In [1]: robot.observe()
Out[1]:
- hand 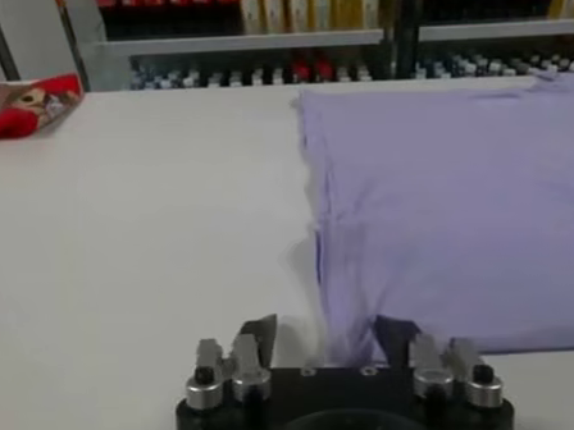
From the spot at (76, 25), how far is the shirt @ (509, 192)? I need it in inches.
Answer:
~51.4 in
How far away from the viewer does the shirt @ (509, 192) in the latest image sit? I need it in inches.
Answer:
~14.1 in
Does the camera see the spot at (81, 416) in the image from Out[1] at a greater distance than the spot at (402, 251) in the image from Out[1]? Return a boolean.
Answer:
false
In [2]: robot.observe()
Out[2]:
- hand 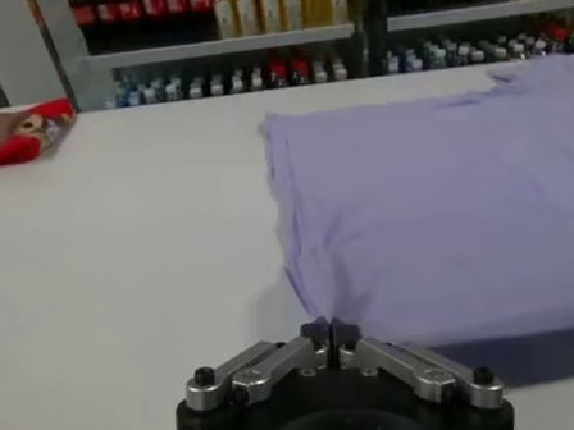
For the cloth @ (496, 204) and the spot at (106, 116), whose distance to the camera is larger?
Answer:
the spot at (106, 116)
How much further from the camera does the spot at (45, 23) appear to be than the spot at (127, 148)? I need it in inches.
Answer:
~26.9 in
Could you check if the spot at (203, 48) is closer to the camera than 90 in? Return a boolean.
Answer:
true
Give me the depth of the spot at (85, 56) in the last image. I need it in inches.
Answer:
~54.2 in
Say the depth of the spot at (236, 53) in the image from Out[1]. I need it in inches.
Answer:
~61.2 in
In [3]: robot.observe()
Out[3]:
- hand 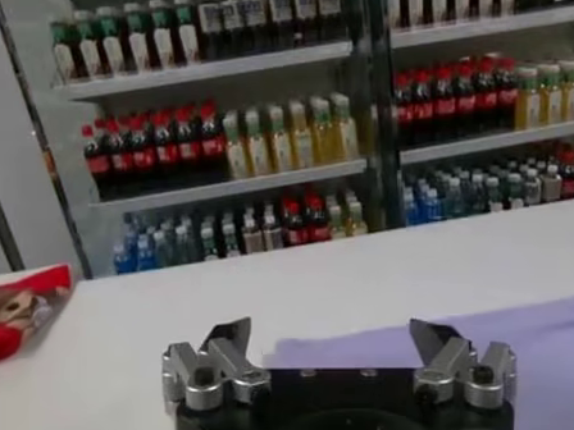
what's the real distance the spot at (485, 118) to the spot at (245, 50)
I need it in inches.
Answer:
~31.6 in
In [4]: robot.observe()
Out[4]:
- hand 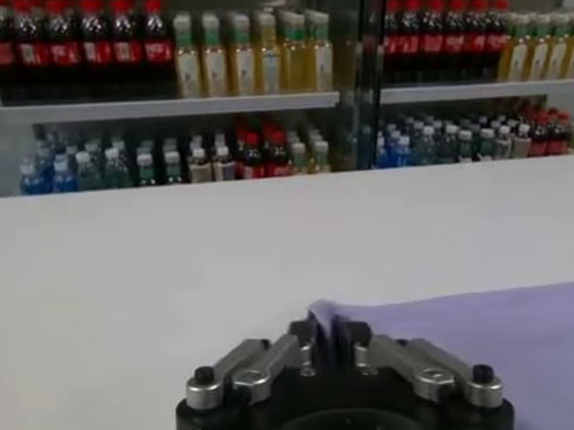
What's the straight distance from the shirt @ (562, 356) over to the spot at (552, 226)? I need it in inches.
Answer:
~6.0 in
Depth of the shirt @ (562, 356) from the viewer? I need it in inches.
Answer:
~8.4 in
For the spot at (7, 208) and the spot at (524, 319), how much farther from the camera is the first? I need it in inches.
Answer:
~5.1 in
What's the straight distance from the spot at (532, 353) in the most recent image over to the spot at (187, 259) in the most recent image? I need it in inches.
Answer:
~8.6 in
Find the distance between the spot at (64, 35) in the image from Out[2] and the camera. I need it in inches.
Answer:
~51.9 in
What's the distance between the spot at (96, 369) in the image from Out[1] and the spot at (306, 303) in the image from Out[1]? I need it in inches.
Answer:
~5.0 in
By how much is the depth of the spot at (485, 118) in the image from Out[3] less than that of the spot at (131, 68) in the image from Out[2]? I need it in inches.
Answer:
11.2 in
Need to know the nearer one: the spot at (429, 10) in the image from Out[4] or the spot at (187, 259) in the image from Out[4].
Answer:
the spot at (187, 259) in the image from Out[4]
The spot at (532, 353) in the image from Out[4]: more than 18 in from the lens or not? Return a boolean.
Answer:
false
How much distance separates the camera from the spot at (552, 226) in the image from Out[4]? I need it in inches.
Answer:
~13.1 in
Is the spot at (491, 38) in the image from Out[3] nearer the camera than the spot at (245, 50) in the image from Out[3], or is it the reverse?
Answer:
the spot at (245, 50) in the image from Out[3]
